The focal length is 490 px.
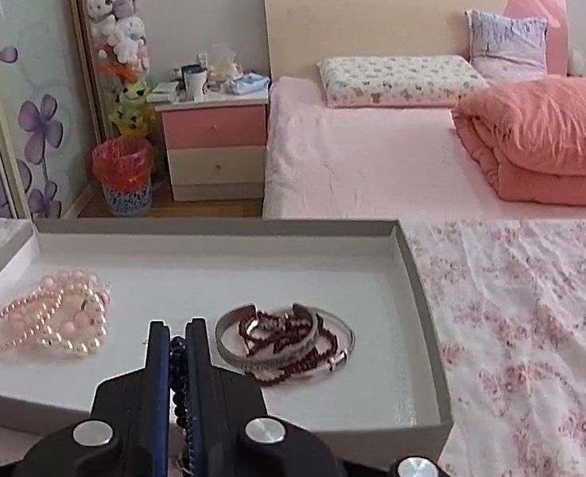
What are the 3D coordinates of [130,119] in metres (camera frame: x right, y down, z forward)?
(-0.725, -0.538, 2.085)

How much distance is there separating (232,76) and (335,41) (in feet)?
1.617

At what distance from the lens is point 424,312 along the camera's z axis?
12.10 inches

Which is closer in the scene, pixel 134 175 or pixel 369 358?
pixel 369 358

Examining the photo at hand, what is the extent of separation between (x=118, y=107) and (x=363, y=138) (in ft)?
3.851

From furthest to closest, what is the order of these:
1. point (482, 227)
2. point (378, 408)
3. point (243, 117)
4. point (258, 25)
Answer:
point (258, 25) > point (243, 117) > point (482, 227) > point (378, 408)

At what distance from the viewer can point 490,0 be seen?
197.1 centimetres

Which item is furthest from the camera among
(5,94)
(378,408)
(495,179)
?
(5,94)

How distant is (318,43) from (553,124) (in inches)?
50.58

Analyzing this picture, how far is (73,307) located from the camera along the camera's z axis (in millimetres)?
338

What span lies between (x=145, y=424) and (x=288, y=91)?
1991mm

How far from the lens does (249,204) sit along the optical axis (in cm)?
208.6

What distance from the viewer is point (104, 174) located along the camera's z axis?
1959mm

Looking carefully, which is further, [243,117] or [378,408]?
[243,117]

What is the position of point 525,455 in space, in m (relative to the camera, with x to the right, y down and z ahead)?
(0.138, 0.120, 0.237)

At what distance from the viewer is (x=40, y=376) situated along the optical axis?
0.287 m

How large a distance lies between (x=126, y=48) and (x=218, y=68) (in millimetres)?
416

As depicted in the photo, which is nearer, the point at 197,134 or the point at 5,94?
the point at 5,94

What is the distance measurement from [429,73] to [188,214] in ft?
3.799

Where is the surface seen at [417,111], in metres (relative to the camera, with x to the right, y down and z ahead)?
(0.470, -0.452, 1.730)

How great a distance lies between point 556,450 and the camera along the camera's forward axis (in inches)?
9.26

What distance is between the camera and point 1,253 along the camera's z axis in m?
0.360

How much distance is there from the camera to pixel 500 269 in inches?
15.54
